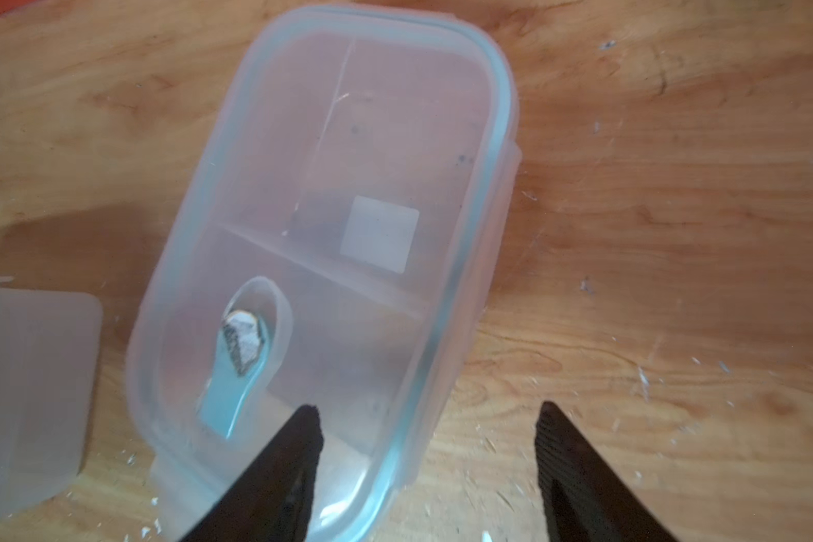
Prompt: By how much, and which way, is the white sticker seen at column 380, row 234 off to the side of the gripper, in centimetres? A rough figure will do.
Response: 3 cm to the left

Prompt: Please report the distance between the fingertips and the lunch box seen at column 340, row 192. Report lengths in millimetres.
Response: Around 153 mm

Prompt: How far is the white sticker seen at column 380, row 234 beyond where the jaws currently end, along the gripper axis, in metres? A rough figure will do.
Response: Around 0.12 m

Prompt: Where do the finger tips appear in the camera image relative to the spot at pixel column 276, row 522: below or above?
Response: Above

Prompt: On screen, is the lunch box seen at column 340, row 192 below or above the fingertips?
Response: Above

